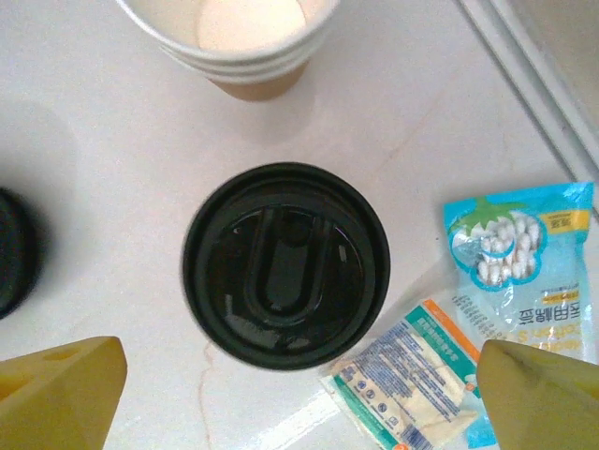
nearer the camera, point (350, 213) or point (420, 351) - Point (350, 213).
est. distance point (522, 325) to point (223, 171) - 8.8 inches.
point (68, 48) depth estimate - 9.1 inches.
